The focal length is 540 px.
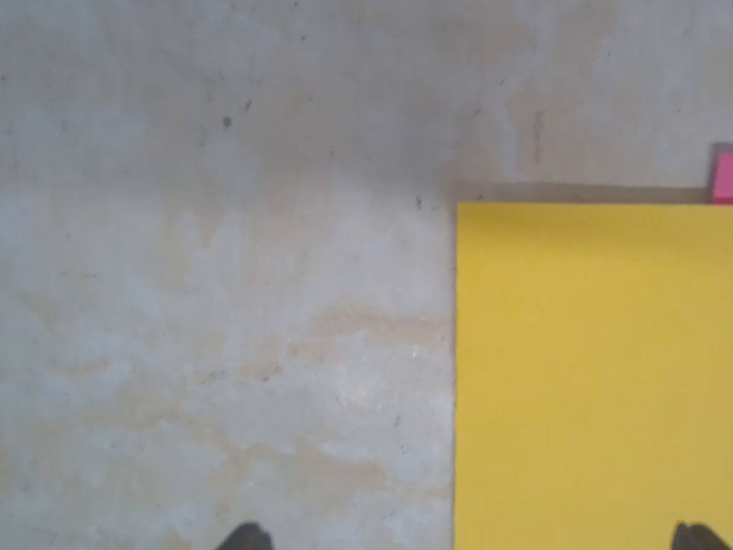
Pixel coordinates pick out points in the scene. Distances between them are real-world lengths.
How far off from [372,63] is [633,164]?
7.6 cm

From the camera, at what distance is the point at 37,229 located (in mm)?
176

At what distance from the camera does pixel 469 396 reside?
16.3cm

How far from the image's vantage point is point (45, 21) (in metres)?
0.159

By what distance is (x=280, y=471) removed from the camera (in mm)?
183

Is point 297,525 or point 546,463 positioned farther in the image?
point 297,525

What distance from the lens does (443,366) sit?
0.163m

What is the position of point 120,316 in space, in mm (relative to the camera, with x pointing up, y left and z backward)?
(-11, 72, -179)

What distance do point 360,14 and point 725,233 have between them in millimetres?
114

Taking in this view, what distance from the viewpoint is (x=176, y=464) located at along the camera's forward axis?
190 millimetres

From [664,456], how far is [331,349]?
107 mm

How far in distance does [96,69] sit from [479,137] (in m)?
0.107

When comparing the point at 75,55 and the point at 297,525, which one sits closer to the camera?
the point at 75,55

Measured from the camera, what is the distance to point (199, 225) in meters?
0.166

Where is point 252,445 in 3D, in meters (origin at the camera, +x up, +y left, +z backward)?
(-0.050, 0.034, -0.183)

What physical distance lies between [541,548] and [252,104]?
15.5 cm

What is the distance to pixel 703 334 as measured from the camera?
14.3 centimetres

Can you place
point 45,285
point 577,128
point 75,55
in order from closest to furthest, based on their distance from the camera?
point 577,128 → point 75,55 → point 45,285

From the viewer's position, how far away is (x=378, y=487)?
17.9 cm

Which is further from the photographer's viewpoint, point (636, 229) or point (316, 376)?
point (316, 376)

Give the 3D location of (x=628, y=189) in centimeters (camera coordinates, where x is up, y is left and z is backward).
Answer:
(2.2, -7.4, -13.9)

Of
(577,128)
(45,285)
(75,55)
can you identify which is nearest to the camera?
(577,128)

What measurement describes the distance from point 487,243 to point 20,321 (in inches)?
5.70
